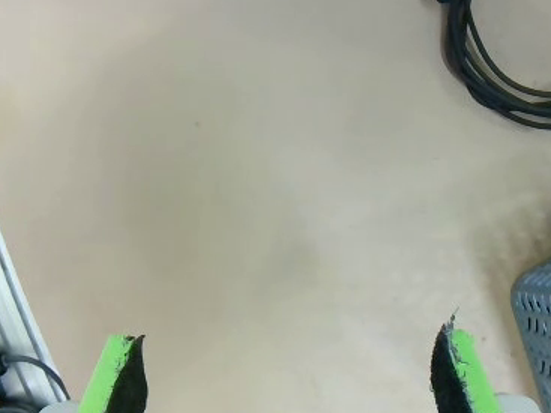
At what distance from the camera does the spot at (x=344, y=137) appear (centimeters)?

35.6

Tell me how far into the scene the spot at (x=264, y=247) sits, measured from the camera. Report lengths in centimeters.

35.1

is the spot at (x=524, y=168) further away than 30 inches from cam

no

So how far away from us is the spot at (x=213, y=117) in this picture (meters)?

0.355

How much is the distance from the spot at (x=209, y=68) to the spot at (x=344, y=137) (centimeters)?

10.2

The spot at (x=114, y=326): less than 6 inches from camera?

no

